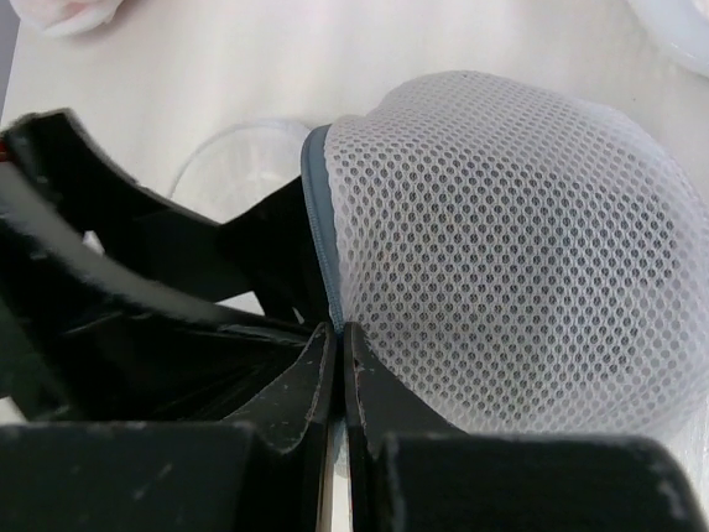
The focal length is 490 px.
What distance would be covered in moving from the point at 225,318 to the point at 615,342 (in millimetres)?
122

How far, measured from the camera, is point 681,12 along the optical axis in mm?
149

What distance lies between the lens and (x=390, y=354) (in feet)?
0.496

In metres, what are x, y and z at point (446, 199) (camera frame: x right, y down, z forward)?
(0.028, -0.020, 0.149)

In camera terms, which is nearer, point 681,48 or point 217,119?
point 681,48

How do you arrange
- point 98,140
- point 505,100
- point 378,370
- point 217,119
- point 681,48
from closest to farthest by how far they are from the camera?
1. point 378,370
2. point 681,48
3. point 505,100
4. point 217,119
5. point 98,140

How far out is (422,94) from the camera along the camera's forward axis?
17.7cm

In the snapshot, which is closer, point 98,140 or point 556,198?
point 556,198

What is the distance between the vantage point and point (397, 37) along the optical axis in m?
0.315

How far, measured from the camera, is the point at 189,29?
41.1 cm

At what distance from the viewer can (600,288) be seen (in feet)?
0.504

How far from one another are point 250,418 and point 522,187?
11.3 centimetres

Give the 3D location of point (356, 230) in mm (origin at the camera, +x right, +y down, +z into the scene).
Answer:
(1, -10, 144)

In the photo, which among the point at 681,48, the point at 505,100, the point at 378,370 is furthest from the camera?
the point at 505,100

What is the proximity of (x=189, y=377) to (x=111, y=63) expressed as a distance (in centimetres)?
43.6

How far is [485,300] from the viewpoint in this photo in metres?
0.152

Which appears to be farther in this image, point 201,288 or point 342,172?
point 201,288

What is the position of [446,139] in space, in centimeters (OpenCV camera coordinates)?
(3.0, -4.1, 15.6)

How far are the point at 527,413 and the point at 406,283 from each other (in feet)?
0.199

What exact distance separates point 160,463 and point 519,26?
12.14 inches

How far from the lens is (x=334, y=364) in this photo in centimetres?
10.9

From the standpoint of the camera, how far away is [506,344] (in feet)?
0.501

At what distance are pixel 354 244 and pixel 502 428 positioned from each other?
0.079 meters
